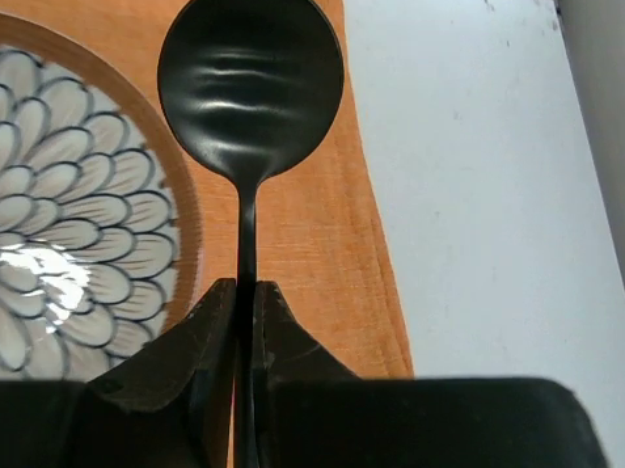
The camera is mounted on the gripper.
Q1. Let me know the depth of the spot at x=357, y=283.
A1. Roughly 33.1 centimetres from the viewpoint.

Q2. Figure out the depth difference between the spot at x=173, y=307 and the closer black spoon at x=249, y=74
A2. Close to 11.2 centimetres.

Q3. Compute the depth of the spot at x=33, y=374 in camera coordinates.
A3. It's 22.5 centimetres away.

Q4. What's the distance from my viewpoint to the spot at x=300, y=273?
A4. The camera is 31.7 centimetres from the spot at x=300, y=273.

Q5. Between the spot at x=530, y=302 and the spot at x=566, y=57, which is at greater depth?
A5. The spot at x=566, y=57 is more distant.

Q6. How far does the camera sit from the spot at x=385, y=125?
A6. I'd say 39.1 centimetres.

